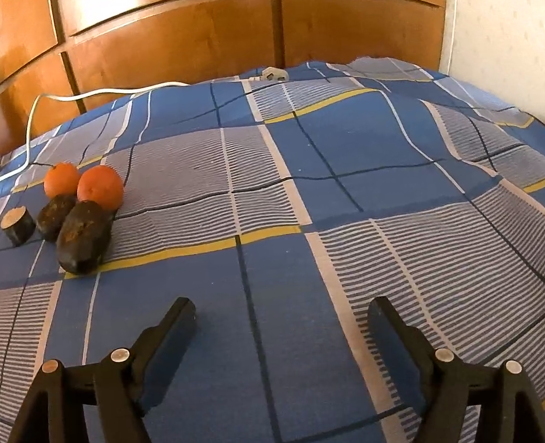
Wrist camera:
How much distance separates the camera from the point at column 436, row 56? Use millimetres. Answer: 440mm
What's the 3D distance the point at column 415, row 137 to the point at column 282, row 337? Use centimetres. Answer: 21.7cm
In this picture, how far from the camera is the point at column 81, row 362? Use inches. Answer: 3.7in
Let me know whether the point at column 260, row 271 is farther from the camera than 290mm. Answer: nope
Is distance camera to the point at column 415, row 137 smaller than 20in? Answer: yep
